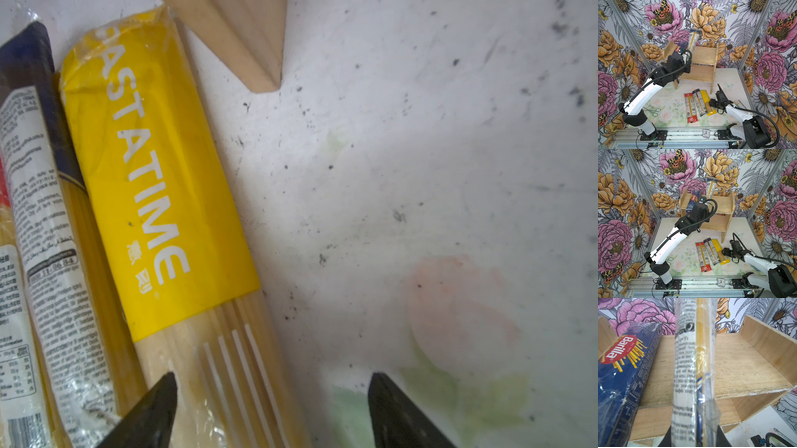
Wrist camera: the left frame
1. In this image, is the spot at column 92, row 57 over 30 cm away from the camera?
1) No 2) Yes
1)
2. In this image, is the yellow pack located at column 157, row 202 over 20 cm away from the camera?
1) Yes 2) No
2)
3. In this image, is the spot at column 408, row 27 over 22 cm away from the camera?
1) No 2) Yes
1)
